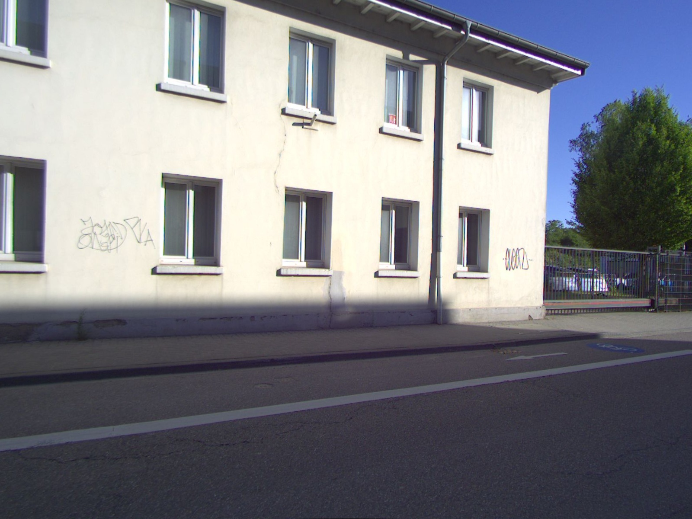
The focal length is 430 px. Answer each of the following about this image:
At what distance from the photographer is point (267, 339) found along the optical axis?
25.9 feet

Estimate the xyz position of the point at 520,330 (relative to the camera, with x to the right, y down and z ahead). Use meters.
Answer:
(3.99, 1.55, 9.68)

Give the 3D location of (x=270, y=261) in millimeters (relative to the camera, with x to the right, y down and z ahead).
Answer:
(-1454, 36, 8233)

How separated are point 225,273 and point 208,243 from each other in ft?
2.59

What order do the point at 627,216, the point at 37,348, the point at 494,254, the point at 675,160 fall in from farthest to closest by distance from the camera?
the point at 627,216 > the point at 675,160 > the point at 494,254 > the point at 37,348

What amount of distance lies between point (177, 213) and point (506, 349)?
6553 mm

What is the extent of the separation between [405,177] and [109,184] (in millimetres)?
5867

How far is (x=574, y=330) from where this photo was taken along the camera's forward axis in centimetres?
990

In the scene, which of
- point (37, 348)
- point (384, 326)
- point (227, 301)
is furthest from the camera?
point (384, 326)

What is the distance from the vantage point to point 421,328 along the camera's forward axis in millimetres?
9364

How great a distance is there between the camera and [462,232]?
10844 mm

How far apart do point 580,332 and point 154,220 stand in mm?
9220

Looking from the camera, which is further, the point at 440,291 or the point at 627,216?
the point at 627,216

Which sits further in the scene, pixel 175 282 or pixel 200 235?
pixel 200 235

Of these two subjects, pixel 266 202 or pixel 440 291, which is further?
pixel 440 291

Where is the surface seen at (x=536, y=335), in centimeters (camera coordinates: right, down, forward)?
(411, 158, 914)

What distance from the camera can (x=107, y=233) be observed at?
22.9 ft

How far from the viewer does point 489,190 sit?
10.9 metres

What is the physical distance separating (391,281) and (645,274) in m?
11.2

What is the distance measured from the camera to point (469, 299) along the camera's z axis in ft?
34.7

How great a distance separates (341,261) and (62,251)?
4.89 meters

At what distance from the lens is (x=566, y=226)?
685 inches

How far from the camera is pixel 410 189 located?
31.9ft
